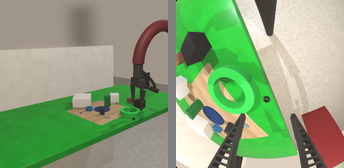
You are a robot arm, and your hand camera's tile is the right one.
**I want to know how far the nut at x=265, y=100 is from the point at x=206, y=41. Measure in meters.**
It's about 0.187 m.

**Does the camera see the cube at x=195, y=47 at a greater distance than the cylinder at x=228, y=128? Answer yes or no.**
No

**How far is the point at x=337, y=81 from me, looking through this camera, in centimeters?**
I'd say 93.1 cm.

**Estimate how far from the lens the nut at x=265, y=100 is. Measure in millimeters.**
It's roughly 167 mm from the lens.

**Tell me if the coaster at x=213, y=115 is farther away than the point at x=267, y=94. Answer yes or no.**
Yes

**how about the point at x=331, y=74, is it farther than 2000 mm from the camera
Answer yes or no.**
No

